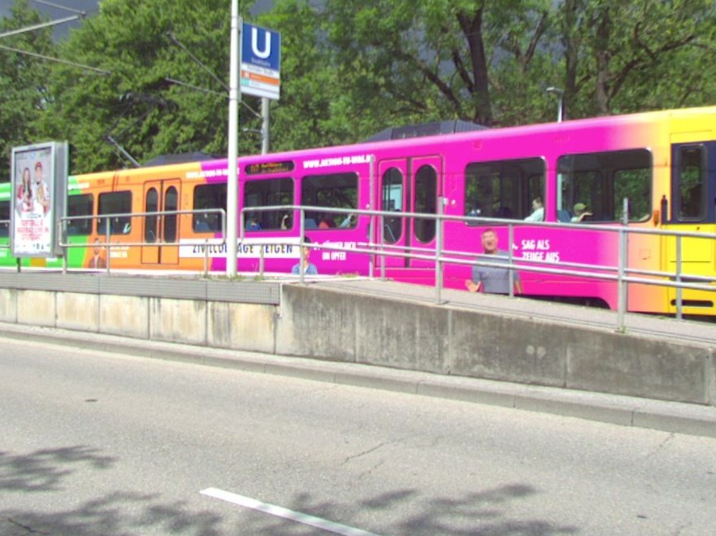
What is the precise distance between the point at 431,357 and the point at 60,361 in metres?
4.75

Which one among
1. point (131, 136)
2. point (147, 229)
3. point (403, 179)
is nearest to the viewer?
point (403, 179)

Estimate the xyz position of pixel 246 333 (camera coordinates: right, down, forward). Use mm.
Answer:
(-1392, 781, 9928)

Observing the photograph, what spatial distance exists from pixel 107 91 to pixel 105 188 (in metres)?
9.37

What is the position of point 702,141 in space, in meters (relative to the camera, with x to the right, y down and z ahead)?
(4.99, -1.81, 12.19)

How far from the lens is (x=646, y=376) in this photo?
712 cm

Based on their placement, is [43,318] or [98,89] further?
[98,89]

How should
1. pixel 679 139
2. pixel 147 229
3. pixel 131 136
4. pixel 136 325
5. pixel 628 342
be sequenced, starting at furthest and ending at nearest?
pixel 131 136 > pixel 147 229 > pixel 679 139 > pixel 136 325 > pixel 628 342

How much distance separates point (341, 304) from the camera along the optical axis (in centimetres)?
903

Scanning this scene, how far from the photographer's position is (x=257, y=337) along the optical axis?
9799mm

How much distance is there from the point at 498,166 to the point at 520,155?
2.70 metres

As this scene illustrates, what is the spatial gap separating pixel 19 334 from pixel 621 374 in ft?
29.3

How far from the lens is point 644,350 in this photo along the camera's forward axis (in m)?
7.10

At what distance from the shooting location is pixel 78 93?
34.3 m

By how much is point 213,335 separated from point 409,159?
6.24 m

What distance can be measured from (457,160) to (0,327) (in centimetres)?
831

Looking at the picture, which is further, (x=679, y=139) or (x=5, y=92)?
(x=5, y=92)

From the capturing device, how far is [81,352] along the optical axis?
10.7 metres

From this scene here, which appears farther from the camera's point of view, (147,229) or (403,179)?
(147,229)

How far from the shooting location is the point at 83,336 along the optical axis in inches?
455

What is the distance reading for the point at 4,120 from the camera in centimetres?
3216

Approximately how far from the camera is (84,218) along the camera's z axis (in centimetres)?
1226

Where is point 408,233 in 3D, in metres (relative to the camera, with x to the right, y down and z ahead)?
(0.93, -0.64, 15.15)
